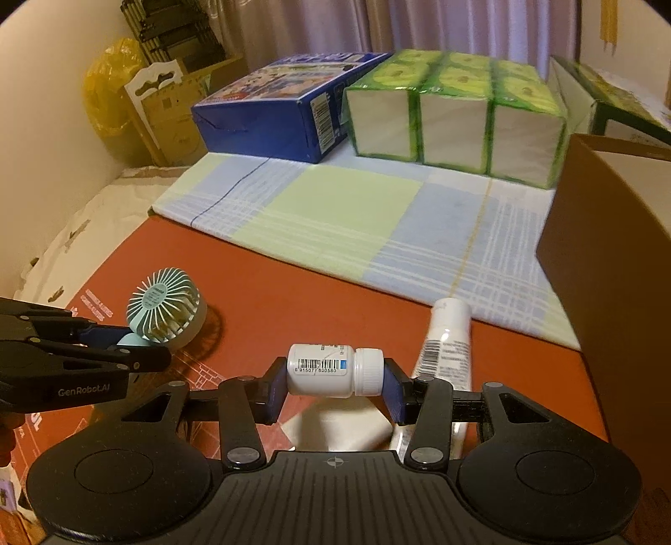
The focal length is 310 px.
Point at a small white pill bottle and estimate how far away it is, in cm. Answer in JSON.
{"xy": [318, 369], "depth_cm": 12.5}
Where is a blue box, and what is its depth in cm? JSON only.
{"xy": [283, 110], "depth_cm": 33.0}
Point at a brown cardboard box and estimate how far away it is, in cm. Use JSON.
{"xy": [602, 273], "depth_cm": 14.5}
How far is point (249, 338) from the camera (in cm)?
23.8
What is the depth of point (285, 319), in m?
0.244
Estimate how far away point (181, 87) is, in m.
0.854
